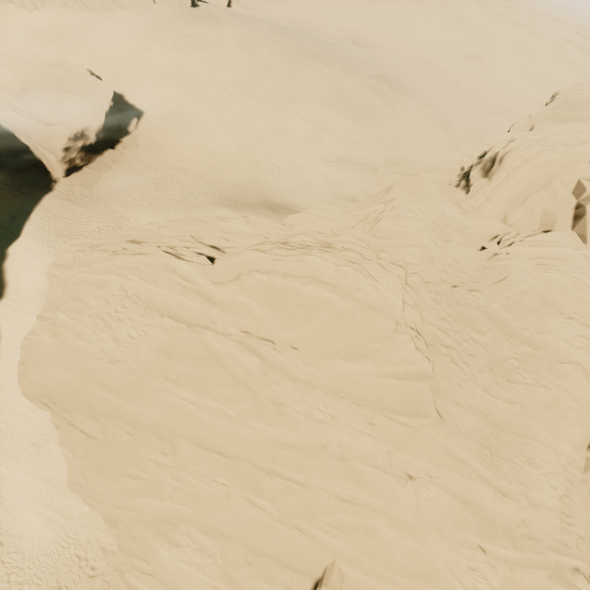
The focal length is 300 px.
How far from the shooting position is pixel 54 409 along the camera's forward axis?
12.7 metres

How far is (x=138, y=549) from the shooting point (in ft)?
48.4

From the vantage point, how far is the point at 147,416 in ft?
41.7

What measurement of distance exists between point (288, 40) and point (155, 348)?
54.3m

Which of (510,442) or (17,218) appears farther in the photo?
(17,218)

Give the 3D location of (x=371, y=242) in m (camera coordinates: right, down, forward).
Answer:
(4.15, -2.81, 15.91)

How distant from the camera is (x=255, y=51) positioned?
40531 millimetres

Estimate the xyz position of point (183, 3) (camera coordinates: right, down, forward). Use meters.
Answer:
(-15.58, -40.92, 41.38)

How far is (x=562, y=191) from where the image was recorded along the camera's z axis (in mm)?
18547

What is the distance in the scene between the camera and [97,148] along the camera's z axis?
1158 inches

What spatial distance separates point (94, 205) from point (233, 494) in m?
27.5

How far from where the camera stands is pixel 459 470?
10664 millimetres

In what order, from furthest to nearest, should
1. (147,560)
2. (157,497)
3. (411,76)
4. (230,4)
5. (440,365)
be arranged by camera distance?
1. (411,76)
2. (230,4)
3. (147,560)
4. (157,497)
5. (440,365)

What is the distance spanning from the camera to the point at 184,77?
115 feet

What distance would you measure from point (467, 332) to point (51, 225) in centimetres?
3213

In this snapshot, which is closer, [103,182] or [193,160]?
[103,182]

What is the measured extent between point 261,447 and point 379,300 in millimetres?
8095

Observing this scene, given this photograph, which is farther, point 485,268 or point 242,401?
point 485,268

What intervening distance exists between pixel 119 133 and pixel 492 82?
95.0 metres

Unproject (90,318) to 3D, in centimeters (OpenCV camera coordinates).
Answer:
(-920, 106, 1330)

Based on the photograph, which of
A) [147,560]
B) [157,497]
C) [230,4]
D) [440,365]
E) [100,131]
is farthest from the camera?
[230,4]

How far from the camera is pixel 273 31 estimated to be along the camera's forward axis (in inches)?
1843

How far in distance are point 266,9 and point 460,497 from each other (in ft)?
332
